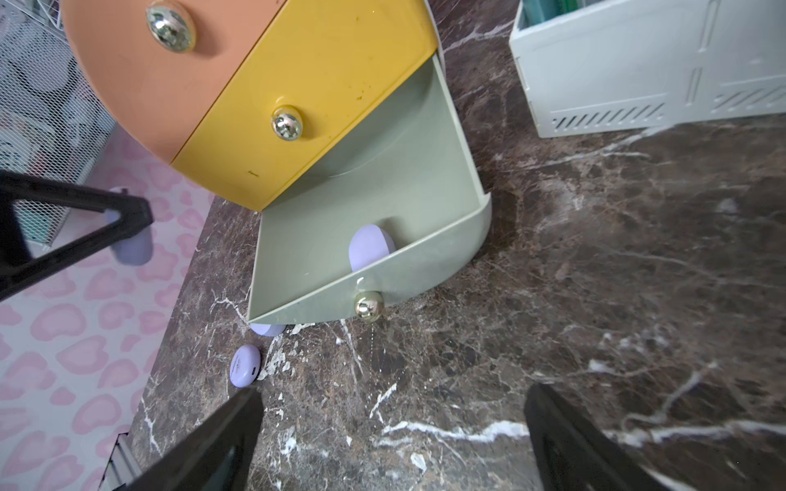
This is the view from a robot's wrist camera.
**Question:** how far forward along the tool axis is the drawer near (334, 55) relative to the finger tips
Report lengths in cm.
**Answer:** That'd be 15.2 cm.

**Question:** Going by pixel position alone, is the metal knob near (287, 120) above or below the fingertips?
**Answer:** In the picture, the metal knob near (287, 120) is above the fingertips.

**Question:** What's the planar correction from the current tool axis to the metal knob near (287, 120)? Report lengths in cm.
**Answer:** It's 7.5 cm left and 7.5 cm up.

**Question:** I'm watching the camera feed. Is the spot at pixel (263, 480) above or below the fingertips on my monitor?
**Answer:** The spot at pixel (263, 480) appears below the fingertips in the camera image.

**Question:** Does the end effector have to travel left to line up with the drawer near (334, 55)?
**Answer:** yes

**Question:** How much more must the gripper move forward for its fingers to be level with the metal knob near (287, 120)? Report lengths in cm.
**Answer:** The metal knob near (287, 120) is 15.1 cm ahead.

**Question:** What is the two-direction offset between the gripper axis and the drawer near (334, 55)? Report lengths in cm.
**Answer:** Move 3.8 cm left and 11.2 cm up.

